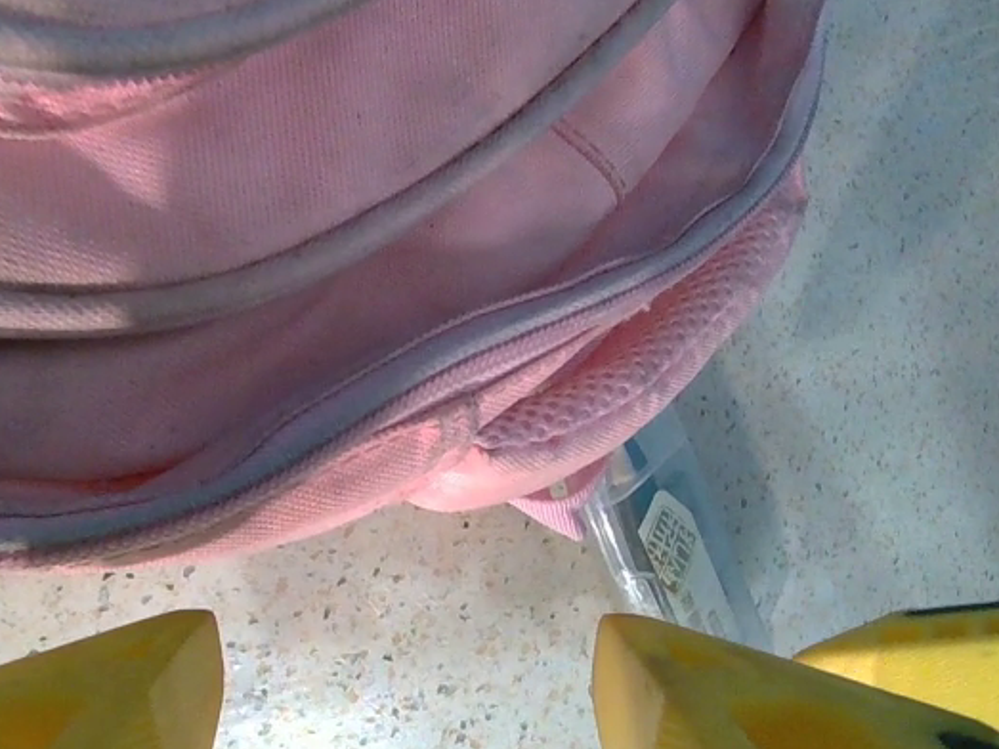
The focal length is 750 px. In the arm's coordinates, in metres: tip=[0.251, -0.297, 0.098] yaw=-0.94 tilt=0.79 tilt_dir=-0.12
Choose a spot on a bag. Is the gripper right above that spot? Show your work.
Bag: at (264, 211)
Where the gripper would land: (189, 558)
Offset right in the image ≈ -0.012 m, after correcting for the viewing angle (in raw pixels, the point is right of the landing spot)
Offset up in the image ≈ 0.058 m
Image right, in the arm's axes = (cos(yaw), sin(yaw)) = (cos(-0.94), sin(-0.94)) = (0.590, -0.808)
Image up, in the arm's axes = (-sin(yaw), cos(yaw)) = (0.808, 0.590)
Move = offset right * image right + offset up * image up = -0.012 * (0.590, -0.808) + 0.058 * (0.808, 0.590) = (0.040, 0.044) m
New position = tip + move = (0.251, -0.297) + (0.040, 0.044) = (0.291, -0.253) m
Distance to move = sqrt(0.040^2 + 0.044^2) = 0.059 m
Lined up (within 0.02 m)? 0.059 >= 0.02, so no
